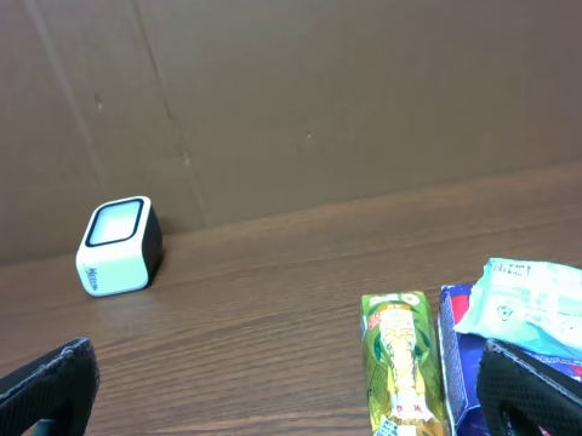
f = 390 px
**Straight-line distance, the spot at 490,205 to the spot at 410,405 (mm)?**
368 millimetres

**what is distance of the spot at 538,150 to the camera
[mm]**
608 millimetres

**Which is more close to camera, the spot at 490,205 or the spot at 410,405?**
the spot at 410,405

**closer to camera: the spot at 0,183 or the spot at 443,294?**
the spot at 443,294

